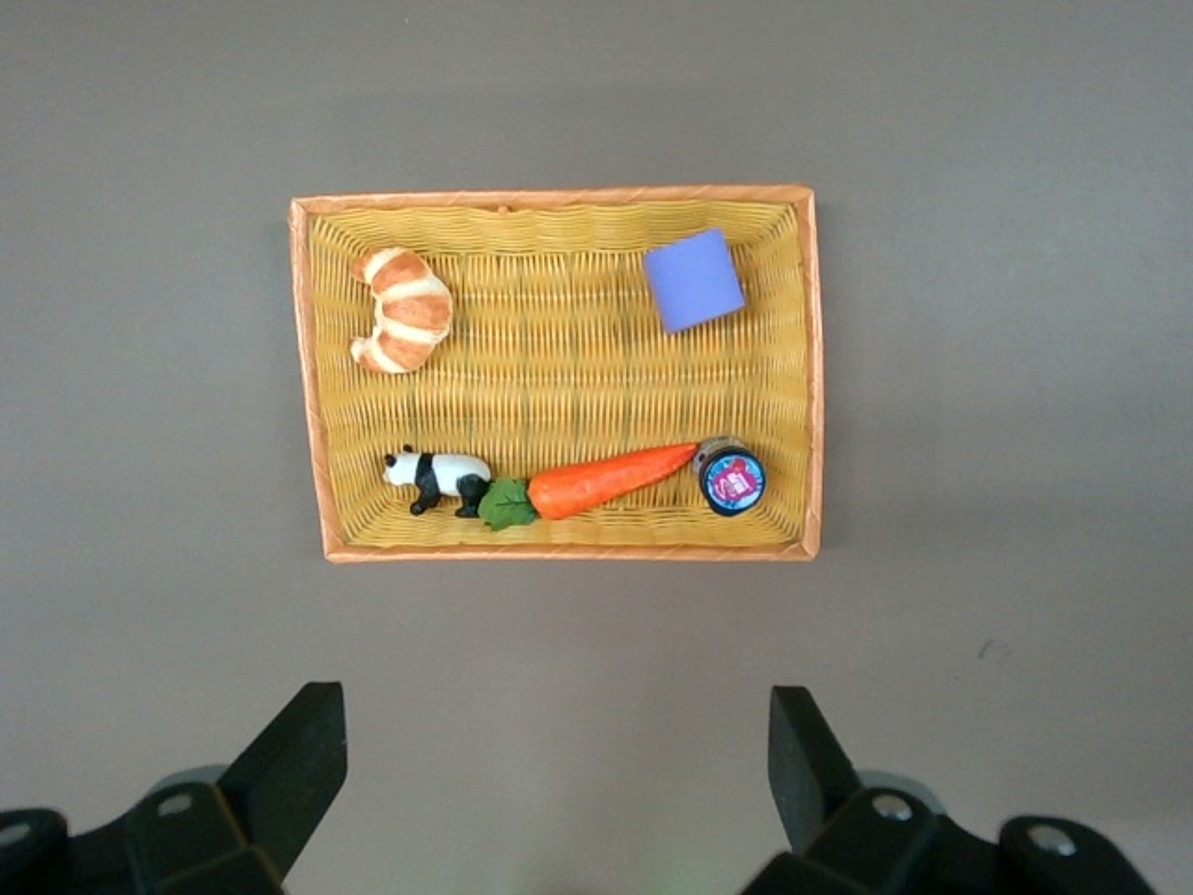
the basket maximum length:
39.7 cm.
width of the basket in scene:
27.8 cm.
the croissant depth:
56.2 cm.
